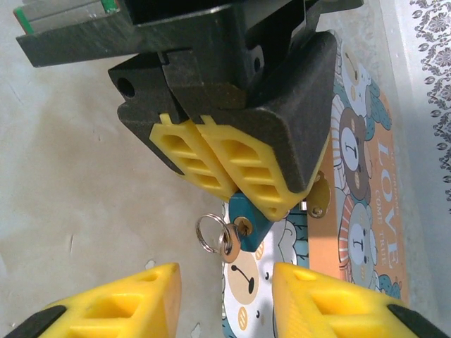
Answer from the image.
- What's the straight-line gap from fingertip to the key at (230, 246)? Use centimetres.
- 1.1 centimetres
